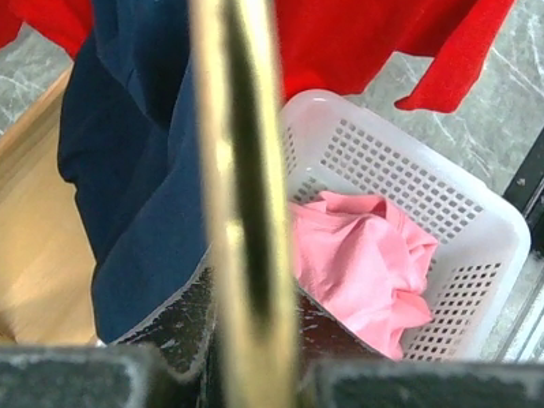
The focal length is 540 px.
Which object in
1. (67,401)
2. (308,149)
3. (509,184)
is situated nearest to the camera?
(67,401)

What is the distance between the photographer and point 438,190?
21.08 inches

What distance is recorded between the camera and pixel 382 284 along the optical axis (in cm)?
49.1

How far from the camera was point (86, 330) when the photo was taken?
0.535 meters

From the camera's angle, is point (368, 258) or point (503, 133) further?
point (503, 133)

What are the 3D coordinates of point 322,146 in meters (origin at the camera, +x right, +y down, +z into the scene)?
(0.054, -0.062, 0.578)

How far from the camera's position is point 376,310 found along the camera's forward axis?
0.488 metres

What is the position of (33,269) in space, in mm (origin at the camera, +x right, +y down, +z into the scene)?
(-249, 68, 550)

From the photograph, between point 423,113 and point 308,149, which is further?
point 423,113

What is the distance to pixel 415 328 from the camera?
1.775 feet

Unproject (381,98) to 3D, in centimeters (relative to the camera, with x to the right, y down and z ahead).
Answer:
(13.5, -13.0, 66.2)

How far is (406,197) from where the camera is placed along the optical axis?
563 mm

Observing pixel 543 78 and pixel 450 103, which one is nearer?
pixel 450 103

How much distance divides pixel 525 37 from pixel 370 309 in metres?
0.467

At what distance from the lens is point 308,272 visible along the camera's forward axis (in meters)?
0.503

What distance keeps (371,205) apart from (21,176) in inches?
15.20

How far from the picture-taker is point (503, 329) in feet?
1.888

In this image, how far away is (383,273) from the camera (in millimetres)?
495

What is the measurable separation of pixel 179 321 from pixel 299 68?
1.433ft

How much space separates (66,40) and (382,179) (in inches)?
13.35

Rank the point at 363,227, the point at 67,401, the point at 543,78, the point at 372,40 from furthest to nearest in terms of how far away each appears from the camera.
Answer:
the point at 543,78
the point at 363,227
the point at 372,40
the point at 67,401

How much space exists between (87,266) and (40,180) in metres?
0.114

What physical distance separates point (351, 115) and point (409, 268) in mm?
159
